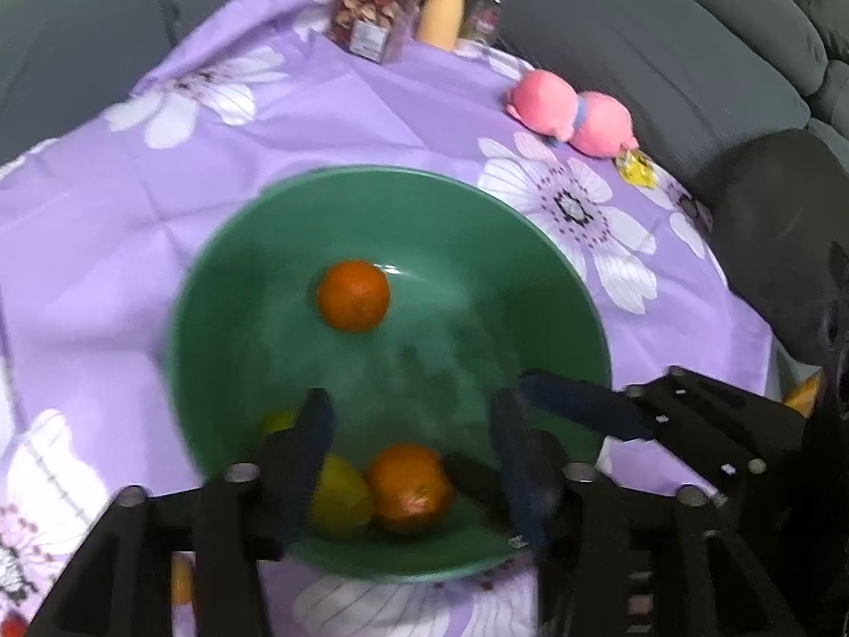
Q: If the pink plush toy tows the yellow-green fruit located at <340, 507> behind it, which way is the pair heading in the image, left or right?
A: right
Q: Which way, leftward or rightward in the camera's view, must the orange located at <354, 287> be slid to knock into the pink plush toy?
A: rightward
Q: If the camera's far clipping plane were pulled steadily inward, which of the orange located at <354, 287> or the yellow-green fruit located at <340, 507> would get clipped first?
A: the orange
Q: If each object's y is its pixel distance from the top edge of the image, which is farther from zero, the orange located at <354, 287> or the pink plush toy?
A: the orange
